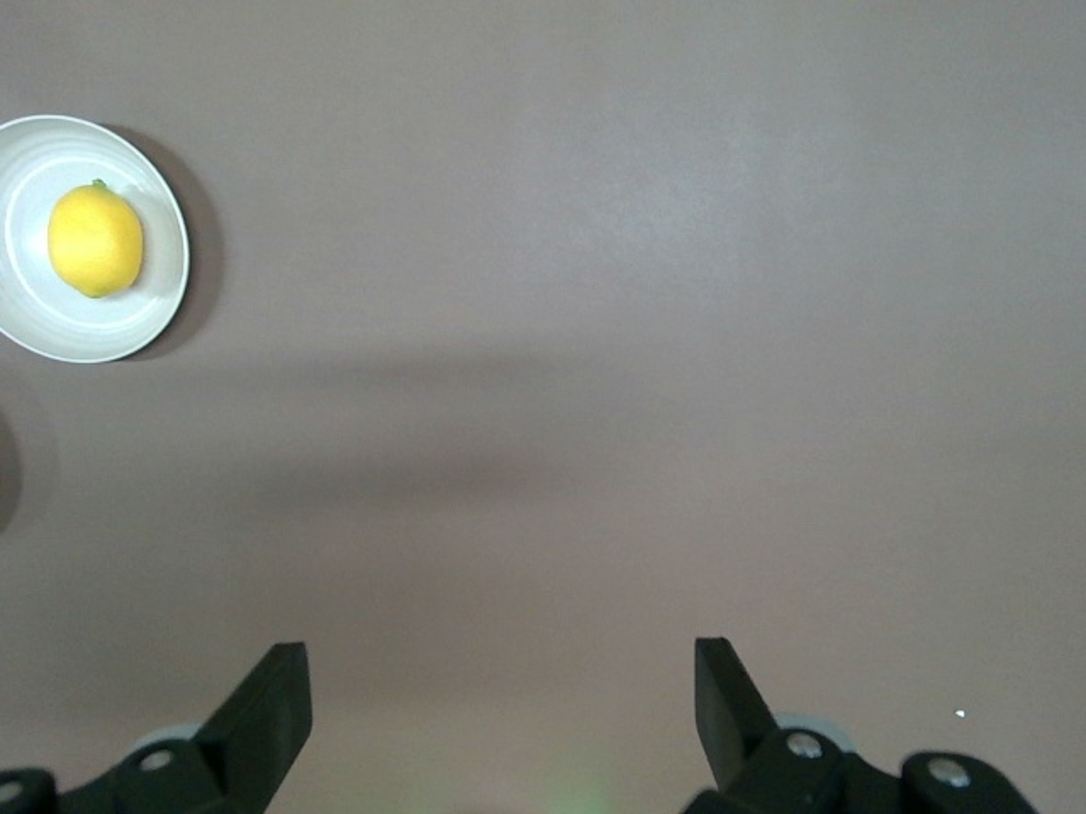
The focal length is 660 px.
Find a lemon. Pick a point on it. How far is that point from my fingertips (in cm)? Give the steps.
Where the fingertips would meet: pixel (503, 648), depth ≈ 16.4 cm
Lemon: pixel (97, 239), depth ≈ 50.7 cm
Forward = object depth - fingertip depth = 50.7 - 16.4 = 34.3 cm
Right of the fingertips ≈ -33.9 cm
Down from the fingertips ≈ -19.2 cm
Straight-line distance = sqrt(forward^2 + right^2 + down^2) = sqrt(34.3^2 + (-33.9)^2 + (-19.2)^2) = 51.9 cm
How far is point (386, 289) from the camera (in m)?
0.565
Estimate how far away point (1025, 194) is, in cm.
53.8
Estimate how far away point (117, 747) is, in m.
0.664
